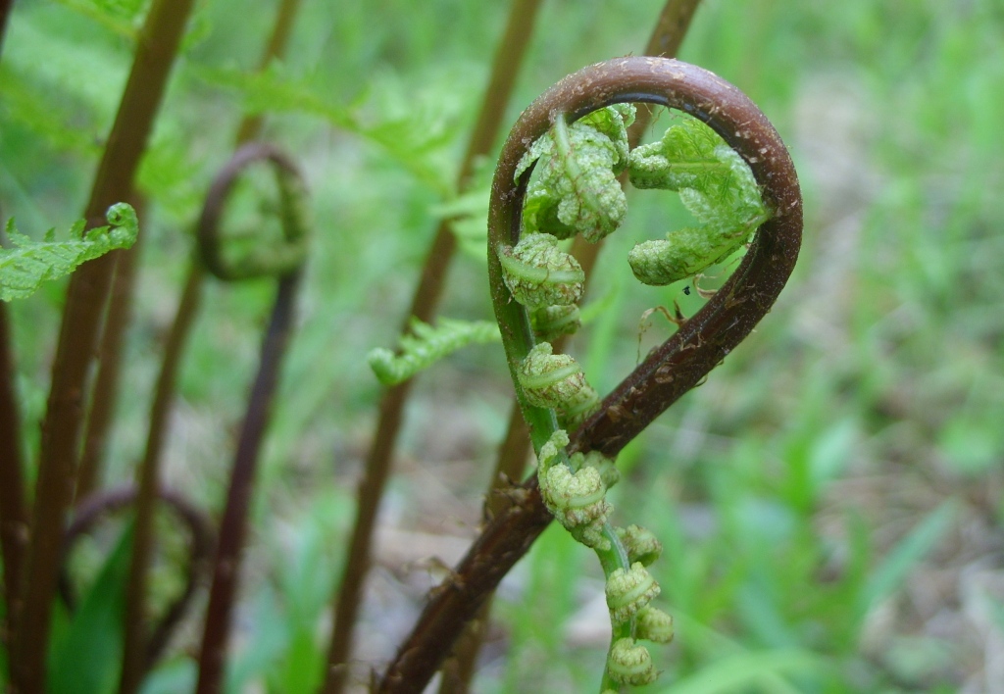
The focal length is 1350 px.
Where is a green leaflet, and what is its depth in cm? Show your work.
Position in the image: (702, 196)
Opposite edges: (687, 276), (704, 125)
Size in pixels = sqrt((704 - 687)^2 + (276 - 125)^2) = 152 px
Physical size ≈ 1.9 cm
Distance = focal length * physical size / size in pixels = 1350 * 1.9 / 152 = 16.9 cm
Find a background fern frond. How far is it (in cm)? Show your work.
Position in the image: (428, 348)
Opposite edges: (373, 369), (493, 322)
Size in pixels = sqrt((493 - 373)^2 + (369 - 322)^2) = 129 px
Physical size ≈ 1.9 cm
Distance = focal length * physical size / size in pixels = 1350 * 1.9 / 129 = 19.9 cm
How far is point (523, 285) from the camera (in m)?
0.163
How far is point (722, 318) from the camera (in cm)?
16.8
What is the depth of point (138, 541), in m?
0.286
